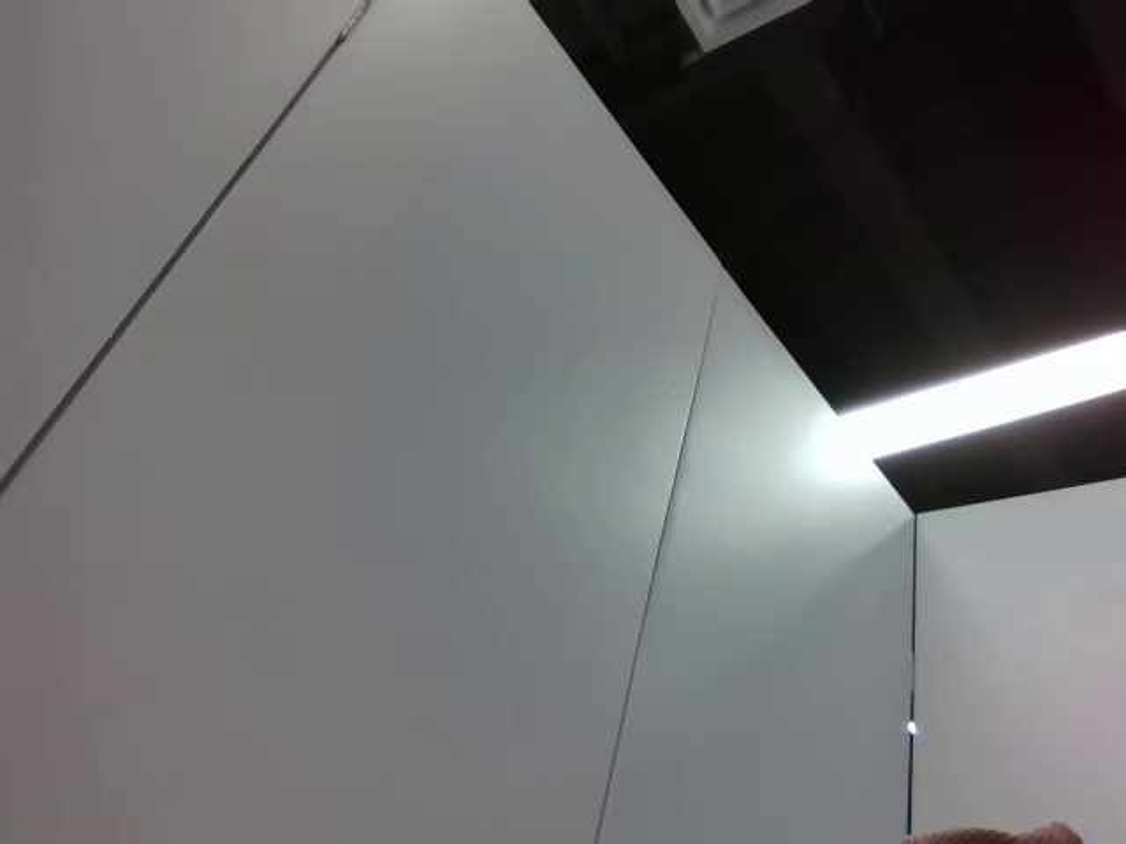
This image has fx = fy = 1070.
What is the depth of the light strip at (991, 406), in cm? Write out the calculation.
Real size ~ 16.4 cm
Edges: (982, 372), (997, 426)
Size in the image = sqrt((997 - 982)**2 + (426 - 372)**2) = 56 px
Distance from the camera = focal length * real size / size in the image = 1070 * 16.4 / 56 = 313.4 cm
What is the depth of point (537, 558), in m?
0.691
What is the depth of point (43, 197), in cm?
49.4
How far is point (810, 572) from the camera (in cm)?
100.2
